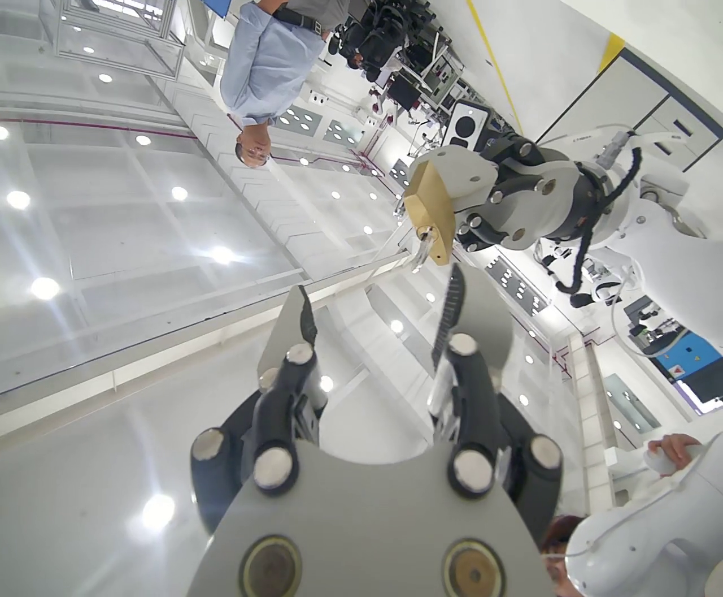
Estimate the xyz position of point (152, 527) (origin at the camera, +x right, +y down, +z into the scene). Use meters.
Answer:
(-1.728, 1.934, 1.888)

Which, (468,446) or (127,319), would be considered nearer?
(468,446)

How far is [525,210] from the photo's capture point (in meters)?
0.191

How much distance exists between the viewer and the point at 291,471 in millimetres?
56

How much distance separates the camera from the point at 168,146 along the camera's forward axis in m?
4.205

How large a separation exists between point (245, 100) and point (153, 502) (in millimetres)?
3003

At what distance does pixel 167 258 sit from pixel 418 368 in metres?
3.892

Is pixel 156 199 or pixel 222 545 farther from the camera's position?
pixel 156 199

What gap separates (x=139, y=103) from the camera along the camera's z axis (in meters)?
4.083

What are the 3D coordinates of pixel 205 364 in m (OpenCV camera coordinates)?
(-1.742, 0.863, 2.801)

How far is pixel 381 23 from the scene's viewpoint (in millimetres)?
3360

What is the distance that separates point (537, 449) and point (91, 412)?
11.050 ft

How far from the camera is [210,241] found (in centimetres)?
370.2

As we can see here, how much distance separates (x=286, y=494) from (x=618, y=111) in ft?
7.481

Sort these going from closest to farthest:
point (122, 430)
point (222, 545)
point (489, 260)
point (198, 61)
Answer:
1. point (222, 545)
2. point (122, 430)
3. point (198, 61)
4. point (489, 260)

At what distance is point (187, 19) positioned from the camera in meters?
3.814

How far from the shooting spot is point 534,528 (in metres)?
0.056

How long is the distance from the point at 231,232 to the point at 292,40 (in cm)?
335.8

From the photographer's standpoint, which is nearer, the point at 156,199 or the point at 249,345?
the point at 249,345

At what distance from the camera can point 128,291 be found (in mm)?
2827

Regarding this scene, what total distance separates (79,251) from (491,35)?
16.263 feet

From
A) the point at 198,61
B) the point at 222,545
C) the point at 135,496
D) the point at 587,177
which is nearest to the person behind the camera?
the point at 222,545

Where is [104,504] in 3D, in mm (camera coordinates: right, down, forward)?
(-2088, 1732, 1816)
